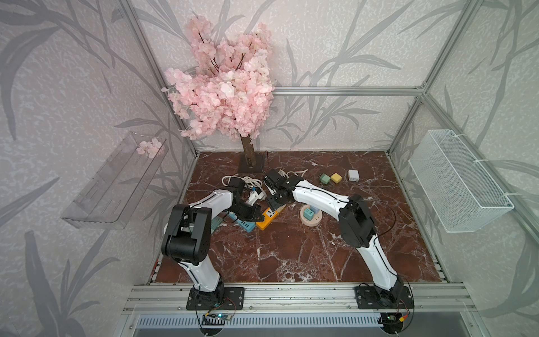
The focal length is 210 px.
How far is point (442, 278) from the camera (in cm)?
81.8
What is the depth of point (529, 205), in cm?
57.4
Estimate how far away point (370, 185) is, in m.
1.073
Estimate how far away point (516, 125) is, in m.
0.608
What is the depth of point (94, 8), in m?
0.620
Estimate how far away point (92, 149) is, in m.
0.618
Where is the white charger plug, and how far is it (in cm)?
(353, 175), 109.3 cm
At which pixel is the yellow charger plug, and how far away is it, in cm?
(335, 177), 109.3 cm
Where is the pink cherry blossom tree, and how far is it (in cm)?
(226, 89), 59.6 cm
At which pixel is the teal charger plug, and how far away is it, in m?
(308, 214), 0.893 m
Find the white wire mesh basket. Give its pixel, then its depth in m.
(464, 201), 0.629 m
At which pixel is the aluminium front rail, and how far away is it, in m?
(428, 296), 0.765 m
